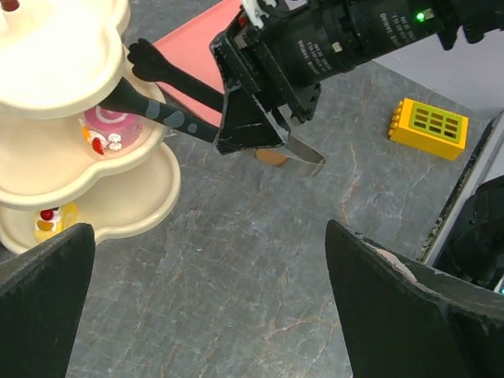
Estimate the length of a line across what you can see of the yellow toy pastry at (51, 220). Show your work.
Real size ≈ 6.1 cm
Edge pixels: (34, 230), (77, 207)
Size in the image = √((77 − 34)² + (230 − 207)²) = 49 px
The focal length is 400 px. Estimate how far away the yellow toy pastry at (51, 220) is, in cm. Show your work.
Distance from the camera = focal length × real size ÷ size in the image = 400 × 6.1 ÷ 49 = 49.8 cm
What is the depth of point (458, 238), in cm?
49.8
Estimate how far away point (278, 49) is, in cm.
29.7
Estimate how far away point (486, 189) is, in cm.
43.7
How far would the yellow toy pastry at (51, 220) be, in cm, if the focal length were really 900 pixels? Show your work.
Distance from the camera = focal length × real size ÷ size in the image = 900 × 6.1 ÷ 49 = 112.0 cm
